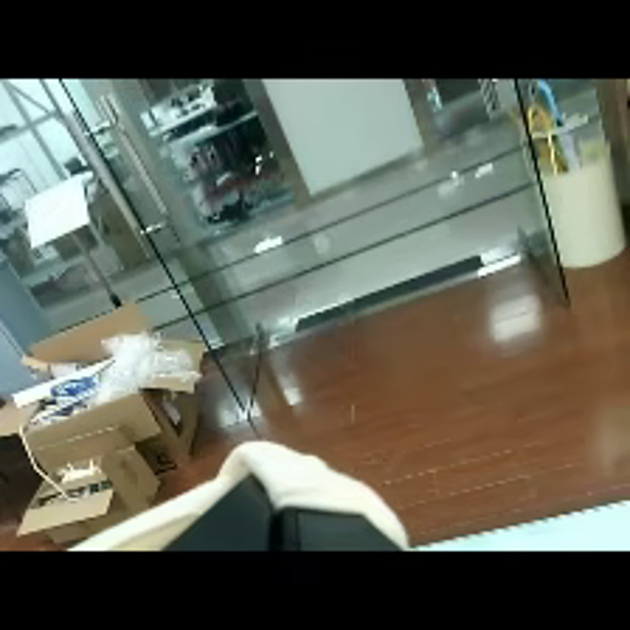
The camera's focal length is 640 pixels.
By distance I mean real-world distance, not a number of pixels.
The point at (130, 409) and the point at (88, 414) sit about 0.17 meters from each other.
The point at (88, 414) sits 2.57 meters from the camera.
The real-world distance between the point at (43, 434) and the point at (516, 153) is approximately 2.22 meters.
The range from the camera to the point at (285, 322) is 3.09 meters.
As the crow flies, the point at (521, 161) to the point at (285, 322) is 1.23 meters.
The distance between the lens and the point at (434, 268) is 2.89 meters.
From the viewpoint of this photo, the point at (43, 434) is 2.61 meters away.
